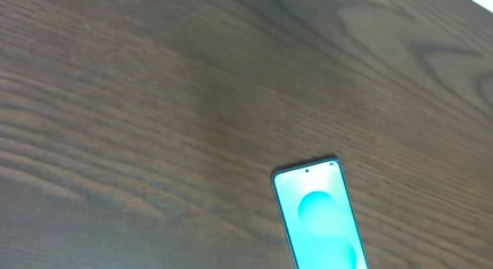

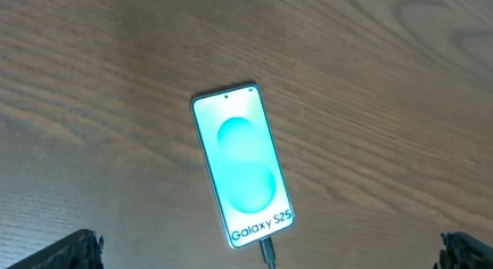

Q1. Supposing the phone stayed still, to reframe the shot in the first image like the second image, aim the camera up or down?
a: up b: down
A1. b

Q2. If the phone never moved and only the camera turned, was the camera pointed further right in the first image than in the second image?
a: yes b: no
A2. b

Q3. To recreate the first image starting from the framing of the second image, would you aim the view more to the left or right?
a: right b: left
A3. b

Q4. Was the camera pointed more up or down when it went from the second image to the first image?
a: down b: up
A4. b

